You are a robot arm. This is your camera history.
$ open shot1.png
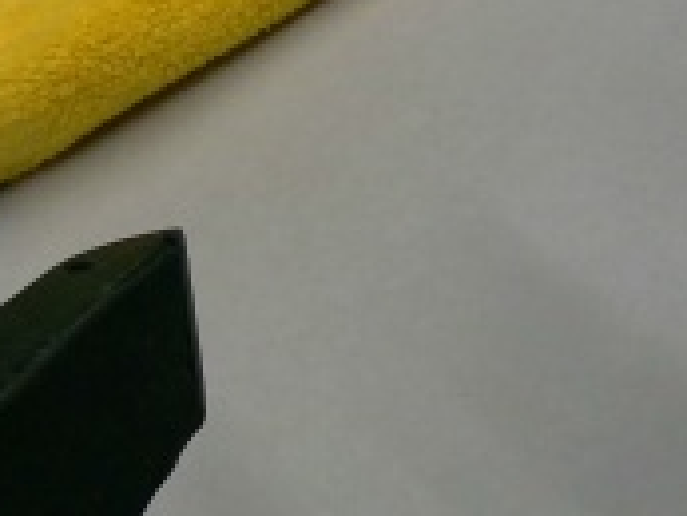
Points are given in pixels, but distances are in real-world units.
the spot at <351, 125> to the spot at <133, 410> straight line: 0.115 m
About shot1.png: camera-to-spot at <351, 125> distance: 0.189 m
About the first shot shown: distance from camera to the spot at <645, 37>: 0.173 m
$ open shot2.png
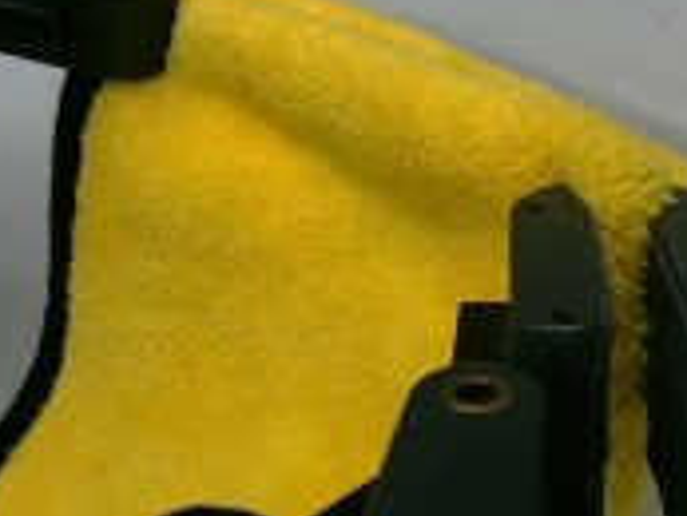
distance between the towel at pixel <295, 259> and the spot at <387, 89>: 0.045 m
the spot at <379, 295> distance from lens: 0.150 m
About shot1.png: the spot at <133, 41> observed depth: 0.199 m
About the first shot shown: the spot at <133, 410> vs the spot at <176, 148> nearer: the spot at <133, 410>
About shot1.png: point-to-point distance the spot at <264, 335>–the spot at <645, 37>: 0.099 m
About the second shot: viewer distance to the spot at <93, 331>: 0.202 m
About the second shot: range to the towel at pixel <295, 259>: 0.167 m
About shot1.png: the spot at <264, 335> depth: 0.169 m
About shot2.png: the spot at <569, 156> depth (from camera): 0.113 m
